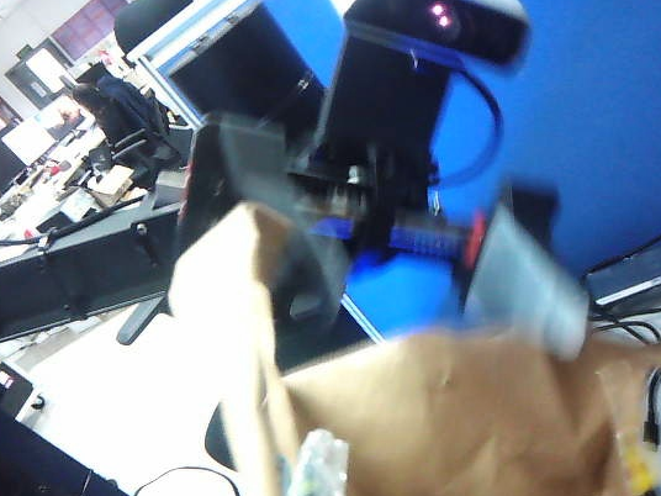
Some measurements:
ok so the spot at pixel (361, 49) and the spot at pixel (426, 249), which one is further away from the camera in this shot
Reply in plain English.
Of the spot at pixel (361, 49) and the spot at pixel (426, 249), the more distant from the viewpoint is the spot at pixel (426, 249).

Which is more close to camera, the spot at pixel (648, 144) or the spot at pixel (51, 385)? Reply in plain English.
Looking at the spot at pixel (648, 144) and the spot at pixel (51, 385), what sits nearer the lens is the spot at pixel (648, 144).

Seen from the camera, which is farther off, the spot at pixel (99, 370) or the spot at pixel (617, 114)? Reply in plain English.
Comparing how far the spot at pixel (99, 370) and the spot at pixel (617, 114) are from the camera, the farther is the spot at pixel (99, 370).

